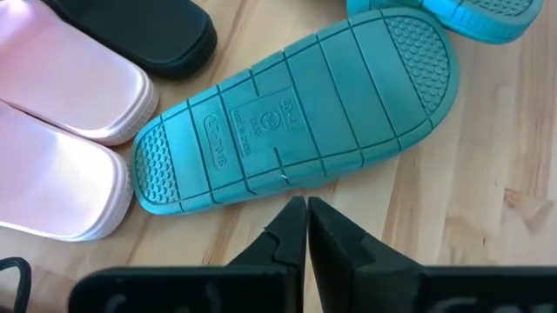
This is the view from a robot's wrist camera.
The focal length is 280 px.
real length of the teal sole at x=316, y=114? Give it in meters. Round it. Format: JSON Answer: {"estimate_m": 0.24}
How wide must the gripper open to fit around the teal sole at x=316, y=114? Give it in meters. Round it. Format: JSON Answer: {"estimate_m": 0.09}
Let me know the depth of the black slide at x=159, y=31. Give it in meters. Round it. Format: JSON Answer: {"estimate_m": 0.24}
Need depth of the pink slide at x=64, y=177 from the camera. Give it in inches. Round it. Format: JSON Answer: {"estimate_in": 8}
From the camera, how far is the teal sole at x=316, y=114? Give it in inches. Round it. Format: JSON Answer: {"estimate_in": 7}
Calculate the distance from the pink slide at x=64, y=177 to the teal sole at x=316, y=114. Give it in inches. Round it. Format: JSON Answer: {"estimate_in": 7}
